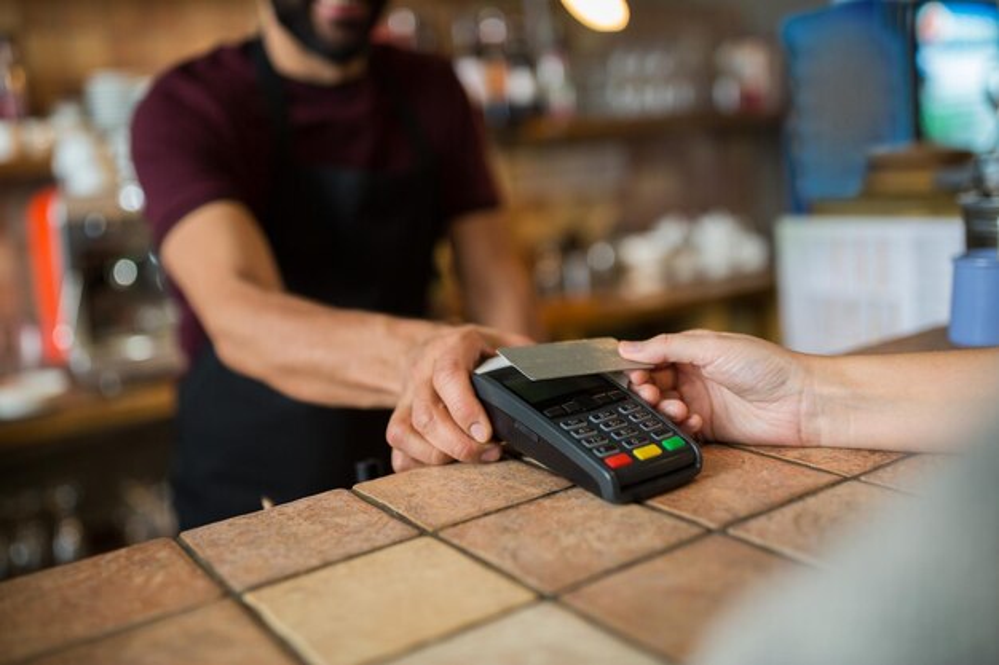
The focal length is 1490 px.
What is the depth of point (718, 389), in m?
0.867
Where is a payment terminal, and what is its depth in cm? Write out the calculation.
Location: (588, 431)
Endpoints: (473, 385), (696, 474)
Span in the image = sqrt((696 - 473)^2 + (474 - 385)^2) = 240 px
Actual span: about 13.1 cm
Depth = focal length * actual span / span in the image = 1490 * 13.1 / 240 = 81.3 cm
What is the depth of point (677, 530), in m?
0.754
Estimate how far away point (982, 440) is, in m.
0.599
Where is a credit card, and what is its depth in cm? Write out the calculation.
Location: (568, 359)
Endpoints: (500, 354), (651, 365)
Span in the image = sqrt((651 - 500)^2 + (365 - 354)^2) = 151 px
Actual span: about 8.6 cm
Depth = focal length * actual span / span in the image = 1490 * 8.6 / 151 = 84.9 cm
